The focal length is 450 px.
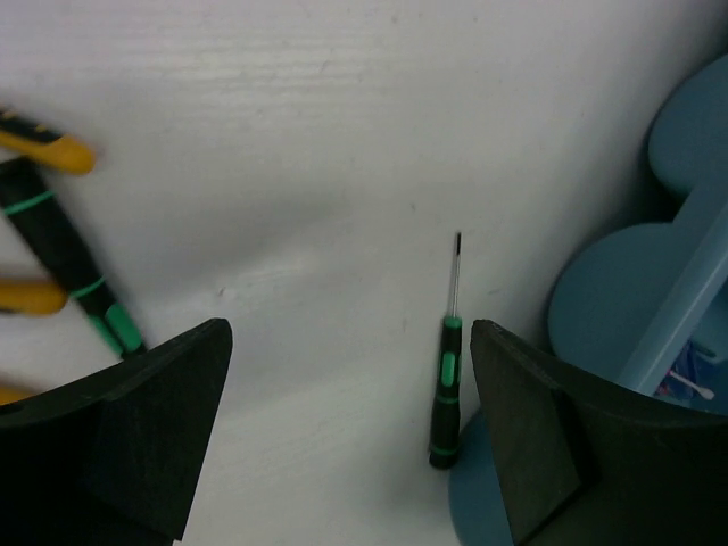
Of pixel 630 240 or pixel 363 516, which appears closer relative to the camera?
pixel 630 240

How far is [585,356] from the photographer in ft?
0.769

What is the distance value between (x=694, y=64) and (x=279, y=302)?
11.51 inches

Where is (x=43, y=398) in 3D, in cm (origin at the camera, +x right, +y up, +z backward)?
(-6.0, -2.2, -8.1)

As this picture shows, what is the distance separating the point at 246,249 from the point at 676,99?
269 millimetres

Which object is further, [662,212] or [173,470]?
[662,212]

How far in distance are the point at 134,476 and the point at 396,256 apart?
156mm

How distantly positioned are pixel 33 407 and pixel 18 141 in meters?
0.100

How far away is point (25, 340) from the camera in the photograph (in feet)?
0.531

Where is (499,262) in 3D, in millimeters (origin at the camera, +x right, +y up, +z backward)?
(76, 10, -255)

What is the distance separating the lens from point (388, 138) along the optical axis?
7.88 inches

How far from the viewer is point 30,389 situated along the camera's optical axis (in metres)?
0.168

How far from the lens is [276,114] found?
0.176 metres

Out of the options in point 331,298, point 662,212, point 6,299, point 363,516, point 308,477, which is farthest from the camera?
point 662,212

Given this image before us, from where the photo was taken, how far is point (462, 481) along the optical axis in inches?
10.52

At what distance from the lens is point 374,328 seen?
0.755ft

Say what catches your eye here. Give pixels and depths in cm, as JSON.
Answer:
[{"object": "black-green screwdriver", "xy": [447, 382], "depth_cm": 25.6}]

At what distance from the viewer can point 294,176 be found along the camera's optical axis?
0.187 m
